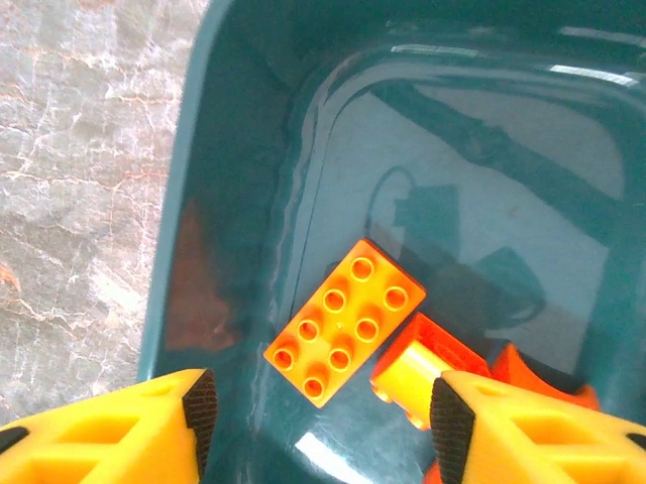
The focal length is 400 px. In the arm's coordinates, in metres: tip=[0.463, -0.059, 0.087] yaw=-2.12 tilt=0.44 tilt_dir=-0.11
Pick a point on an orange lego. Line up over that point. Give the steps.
Orange lego: pixel (366, 296)
Going straight down, the gripper lands at: (354, 326)
Offset right in the picture ≈ 0.005 m
Offset up in the picture ≈ 0.011 m
Picture right, in the arm's axes = (cos(yaw), sin(yaw)) = (cos(-2.12), sin(-2.12)) = (-0.522, -0.853)
Picture up, in the arm's axes = (-sin(yaw), cos(yaw)) = (0.853, -0.522)
Move = offset right × picture right + offset up × picture up = 0.005 × (-0.522, -0.853) + 0.011 × (0.853, -0.522) = (0.007, -0.010) m
Goal = tip + move = (0.463, -0.059) + (0.007, -0.010) = (0.470, -0.069) m
Distance to move = √(0.007² + (-0.010)²) = 0.012 m
Lined up to begin with (within 0.02 m)? 0.012 < 0.02, so yes
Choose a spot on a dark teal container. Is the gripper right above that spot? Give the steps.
Dark teal container: pixel (467, 133)
Going straight down, the gripper lands at: (354, 326)
Offset right in the picture ≈ 0.042 m
Offset up in the picture ≈ 0.071 m
Picture right, in the arm's axes = (cos(yaw), sin(yaw)) = (cos(-2.12), sin(-2.12)) = (-0.522, -0.853)
Picture up, in the arm's axes = (-sin(yaw), cos(yaw)) = (0.853, -0.522)
Move = offset right × picture right + offset up × picture up = 0.042 × (-0.522, -0.853) + 0.071 × (0.853, -0.522) = (0.039, -0.073) m
Goal = tip + move = (0.463, -0.059) + (0.039, -0.073) = (0.502, -0.132) m
Distance to move = √(0.039² + (-0.073)²) = 0.083 m
Lined up (within 0.02 m)? 0.083 ≥ 0.02, so no
